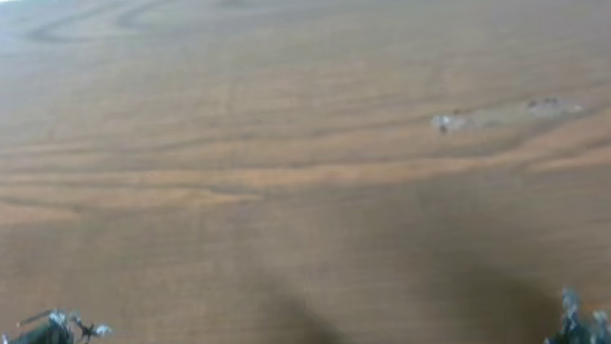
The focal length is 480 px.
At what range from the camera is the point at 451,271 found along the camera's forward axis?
210mm

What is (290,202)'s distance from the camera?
0.25 meters

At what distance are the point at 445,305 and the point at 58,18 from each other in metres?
0.47

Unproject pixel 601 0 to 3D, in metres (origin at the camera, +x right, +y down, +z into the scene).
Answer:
(0.210, -0.121, 0.343)

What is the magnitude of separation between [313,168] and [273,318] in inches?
3.67

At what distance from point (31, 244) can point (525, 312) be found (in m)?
0.25

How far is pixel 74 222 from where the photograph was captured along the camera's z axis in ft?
0.88

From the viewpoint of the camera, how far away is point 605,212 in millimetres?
218

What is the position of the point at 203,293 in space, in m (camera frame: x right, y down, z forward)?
(-0.048, 0.057, 0.222)

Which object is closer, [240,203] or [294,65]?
[240,203]

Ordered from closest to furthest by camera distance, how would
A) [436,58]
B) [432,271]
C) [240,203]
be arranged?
[432,271] → [240,203] → [436,58]

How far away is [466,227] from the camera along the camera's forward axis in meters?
0.23

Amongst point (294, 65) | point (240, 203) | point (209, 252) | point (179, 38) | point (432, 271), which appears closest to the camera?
point (432, 271)

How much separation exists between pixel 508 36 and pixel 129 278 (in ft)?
0.94

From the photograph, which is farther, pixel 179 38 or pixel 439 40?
pixel 179 38

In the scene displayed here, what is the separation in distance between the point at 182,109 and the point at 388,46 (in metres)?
0.15

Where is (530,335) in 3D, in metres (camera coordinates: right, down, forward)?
(0.088, 0.064, 0.183)

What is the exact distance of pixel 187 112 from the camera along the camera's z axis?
0.33m

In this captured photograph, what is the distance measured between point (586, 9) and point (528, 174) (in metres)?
0.17

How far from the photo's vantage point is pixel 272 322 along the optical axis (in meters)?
0.21

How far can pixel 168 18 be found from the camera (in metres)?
0.44

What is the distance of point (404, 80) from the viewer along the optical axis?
315 mm
